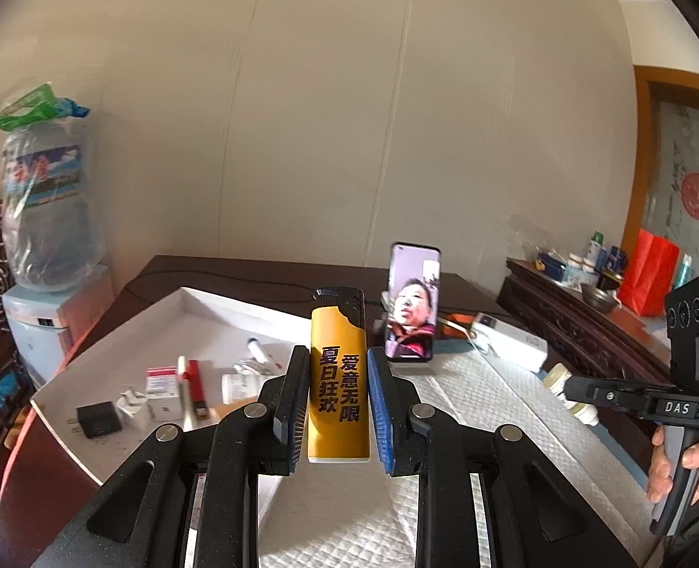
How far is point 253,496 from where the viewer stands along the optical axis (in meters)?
0.053

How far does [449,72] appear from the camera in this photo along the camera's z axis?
0.633m

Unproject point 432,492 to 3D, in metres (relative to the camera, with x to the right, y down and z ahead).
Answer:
(0.019, 0.046, 0.051)

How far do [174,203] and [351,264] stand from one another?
493 millimetres

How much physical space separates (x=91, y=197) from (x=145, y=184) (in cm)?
15.6

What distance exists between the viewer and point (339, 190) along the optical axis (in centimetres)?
70.7

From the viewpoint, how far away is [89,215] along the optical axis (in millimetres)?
469

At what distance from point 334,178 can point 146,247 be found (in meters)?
0.520

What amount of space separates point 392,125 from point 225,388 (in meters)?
0.695

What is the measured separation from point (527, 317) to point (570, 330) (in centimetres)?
18.0

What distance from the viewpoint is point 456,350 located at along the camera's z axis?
0.450 meters

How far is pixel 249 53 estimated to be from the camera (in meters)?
0.510

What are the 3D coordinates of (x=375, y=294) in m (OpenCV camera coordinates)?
(0.055, 0.023, 0.610)

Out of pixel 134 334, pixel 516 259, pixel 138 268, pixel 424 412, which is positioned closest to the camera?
pixel 424 412

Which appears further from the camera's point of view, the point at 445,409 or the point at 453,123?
the point at 453,123

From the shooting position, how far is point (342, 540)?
160 mm

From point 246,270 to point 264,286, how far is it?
88 millimetres

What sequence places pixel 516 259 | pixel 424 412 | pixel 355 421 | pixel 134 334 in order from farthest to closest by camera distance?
pixel 516 259, pixel 134 334, pixel 355 421, pixel 424 412

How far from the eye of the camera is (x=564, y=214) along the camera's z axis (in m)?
0.915

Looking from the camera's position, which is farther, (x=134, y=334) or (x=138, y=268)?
(x=138, y=268)

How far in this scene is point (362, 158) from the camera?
2.256 feet

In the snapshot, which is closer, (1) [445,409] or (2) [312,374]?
(2) [312,374]

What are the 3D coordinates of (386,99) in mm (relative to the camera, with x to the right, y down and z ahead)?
(98, -469, 637)
